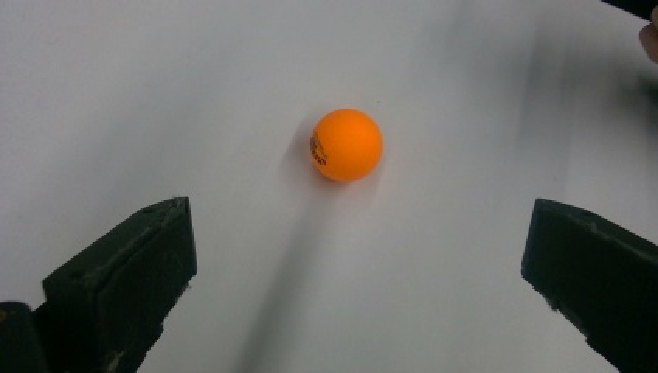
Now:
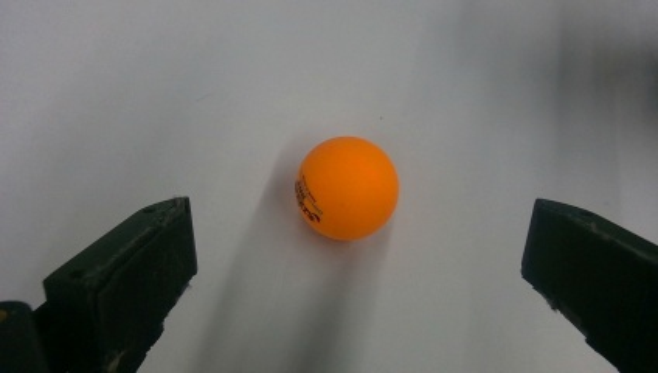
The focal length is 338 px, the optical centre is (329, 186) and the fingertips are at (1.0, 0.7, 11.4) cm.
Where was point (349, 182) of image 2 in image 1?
[347, 137]
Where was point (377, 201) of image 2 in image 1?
[368, 153]
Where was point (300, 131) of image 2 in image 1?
[316, 107]
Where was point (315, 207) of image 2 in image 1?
[323, 153]
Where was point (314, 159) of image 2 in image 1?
[324, 123]
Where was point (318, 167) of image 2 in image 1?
[327, 128]
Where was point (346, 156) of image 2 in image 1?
[347, 122]
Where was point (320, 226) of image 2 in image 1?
[325, 167]
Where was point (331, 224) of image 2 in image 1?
[333, 167]
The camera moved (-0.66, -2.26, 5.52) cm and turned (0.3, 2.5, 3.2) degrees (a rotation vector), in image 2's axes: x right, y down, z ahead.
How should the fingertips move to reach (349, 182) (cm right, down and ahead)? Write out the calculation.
In image 1: (347, 137)
Lens distortion: small
Corrected for the turn = (347, 137) rotated by (-0.3, -2.5, -3.2) degrees = (330, 138)
Parallax in y = 138 - 182 = -44 px
Pixels from centre = 138 - 186 = -48 px
Depth = (focal length · move down - pixels from centre · move ahead) / parallax = (338 · (-2.26) - (-48) · 5.52) / (-44) = (-763.88 - (-264.96)) / (-44) = -498.92 / (-44) = 11.3 cm
Right of the camera = (x - centre x) · depth / focal length = (349 - 329) · 11.3 / 338 = 0.7 cm
Down from the camera = (y - centre y) · depth / focal length = (182 - 186) · 11.3 / 338 = -0.1 cm
From the fingertips = (right, down, depth) - fingertips = (0.7, -0.1, 11.3) - (1.0, 0.7, 11.4) = (-0.3, -0.8, -0.1) cm
Between the fingers? yes
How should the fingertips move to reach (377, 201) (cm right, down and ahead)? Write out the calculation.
In image 1: (368, 153)
Lens distortion: small
Corrected for the turn = (368, 153) rotated by (-0.3, -2.5, -3.2) degrees = (351, 153)
Parallax in y = 153 - 201 = -48 px
Pixels from centre = 153 - 186 = -33 px
Depth = (focal length · move down - pixels from centre · move ahead) / parallax = (338 · (-2.26) - (-33) · 5.52) / (-48) = (-763.88 - (-182.16)) / (-48) = -581.72 / (-48) = 12.1 cm
Right of the camera = (x - centre x) · depth / focal length = (377 - 329) · 12.1 / 338 = 1.7 cm
Down from the camera = (y - centre y) · depth / focal length = (201 - 186) · 12.1 / 338 = 0.5 cm
From the fingertips = (right, down, depth) - fingertips = (1.7, 0.5, 12.1) - (1.0, 0.7, 11.4) = (0.7, -0.2, 0.7) cm
Between the fingers? maybe
